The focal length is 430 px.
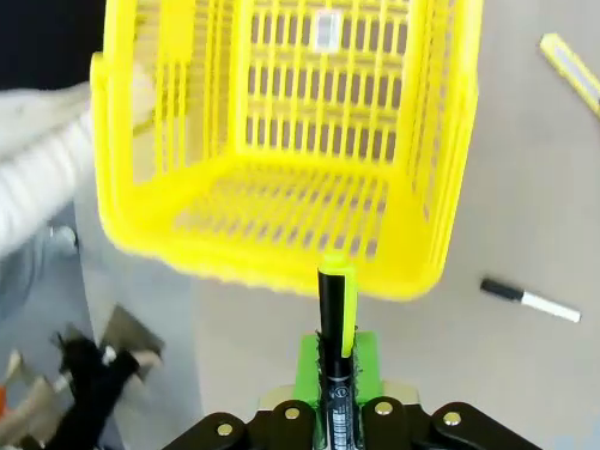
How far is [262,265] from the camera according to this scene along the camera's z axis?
30.1cm

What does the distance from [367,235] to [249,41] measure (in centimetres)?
24.6

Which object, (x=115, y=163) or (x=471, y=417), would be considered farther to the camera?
(x=115, y=163)

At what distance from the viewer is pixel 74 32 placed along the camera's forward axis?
36.3 centimetres

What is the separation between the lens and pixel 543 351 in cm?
46.2

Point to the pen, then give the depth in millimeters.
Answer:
(338, 374), 135 millimeters

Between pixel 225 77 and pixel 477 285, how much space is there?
1.166ft

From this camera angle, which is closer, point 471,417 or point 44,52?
point 471,417

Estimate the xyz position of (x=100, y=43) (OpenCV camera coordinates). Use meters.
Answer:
(-0.215, -0.192, 0.401)

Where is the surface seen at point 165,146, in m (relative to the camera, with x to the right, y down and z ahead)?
(-0.117, -0.068, 0.361)

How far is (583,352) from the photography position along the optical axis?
0.45m

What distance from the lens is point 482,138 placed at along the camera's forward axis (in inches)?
16.01

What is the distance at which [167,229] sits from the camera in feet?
1.09

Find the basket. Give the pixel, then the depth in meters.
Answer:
(301, 131), 0.448 meters

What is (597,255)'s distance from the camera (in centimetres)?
40.9

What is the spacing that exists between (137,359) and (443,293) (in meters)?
1.67

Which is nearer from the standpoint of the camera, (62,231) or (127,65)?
(127,65)

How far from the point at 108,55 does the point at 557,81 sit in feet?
1.34

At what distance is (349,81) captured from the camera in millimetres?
415
